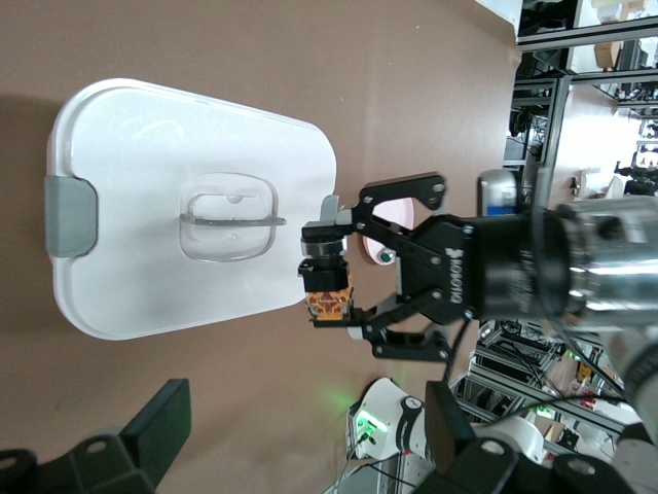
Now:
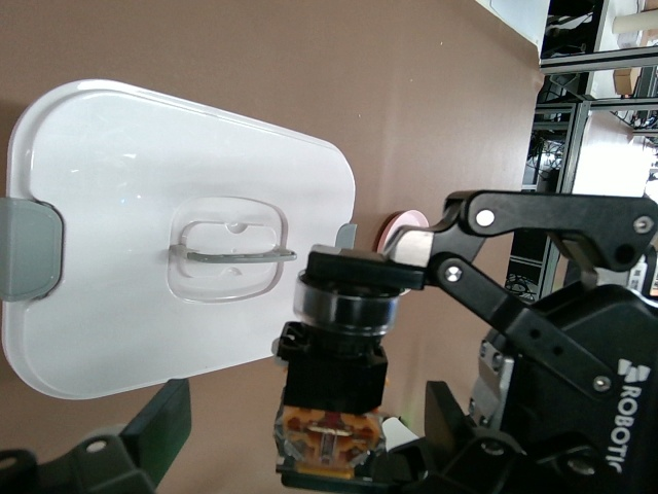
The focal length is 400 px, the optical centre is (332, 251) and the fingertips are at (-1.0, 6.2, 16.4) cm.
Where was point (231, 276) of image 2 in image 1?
[232, 240]
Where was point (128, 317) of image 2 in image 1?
[149, 273]
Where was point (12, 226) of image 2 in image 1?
[59, 198]
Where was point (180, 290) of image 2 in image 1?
[190, 252]
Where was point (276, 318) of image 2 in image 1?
[273, 277]
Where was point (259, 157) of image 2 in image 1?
[250, 139]
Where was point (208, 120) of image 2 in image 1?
[206, 109]
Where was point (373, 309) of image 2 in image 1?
[335, 245]
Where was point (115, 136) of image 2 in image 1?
[133, 124]
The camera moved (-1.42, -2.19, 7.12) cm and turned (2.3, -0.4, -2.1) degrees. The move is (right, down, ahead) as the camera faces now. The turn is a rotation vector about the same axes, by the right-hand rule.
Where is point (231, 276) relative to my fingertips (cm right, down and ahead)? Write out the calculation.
Same point in image 1: (232, 240)
Lens distortion: small
With the camera's turn undone = (232, 240) rotated by (-2.3, 0.4, 2.1) degrees = (235, 252)
Disparity in y = 252 - 276 = -24 px
Pixels from centre = 252 - 251 = 1 px
Depth = (focal length * move down - pixels from centre * move ahead) / disparity = (400 * (-2.19) - 1 * 7.12) / (-24) = (-876 - 7.12) / (-24) = -883.12 / (-24) = 36.8 cm
Right of the camera = (x - centre x) * depth / focal length = (231 - 332) * 36.8 / 400 = -9.3 cm
Down from the camera = (y - centre y) * depth / focal length = (276 - 251) * 36.8 / 400 = 2.3 cm
Offset = (right, down, depth) - fingertips = (-9.3, 2.3, 36.8) - (-1.0, 6.2, 16.4) = (-8.3, -3.9, 20.4) cm
Between the fingers? no
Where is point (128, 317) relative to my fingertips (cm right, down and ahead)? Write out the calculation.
Same point in image 1: (149, 273)
Lens distortion: small
With the camera's turn undone = (149, 273) rotated by (-2.3, 0.4, 2.1) degrees = (151, 282)
Disparity in y = 282 - 317 = -35 px
Pixels from centre = 282 - 251 = 31 px
Depth = (focal length * move down - pixels from centre * move ahead) / disparity = (400 * (-2.19) - 31 * 7.12) / (-35) = (-876 - 220.72) / (-35) = -1096.72 / (-35) = 31.3 cm
Right of the camera ≈ -16.1 cm
Down from the camera ≈ 5.2 cm
Offset = (right, down, depth) - fingertips = (-16.1, 5.2, 31.3) - (-1.0, 6.2, 16.4) = (-15.1, -1.0, 14.9) cm
Between the fingers? no
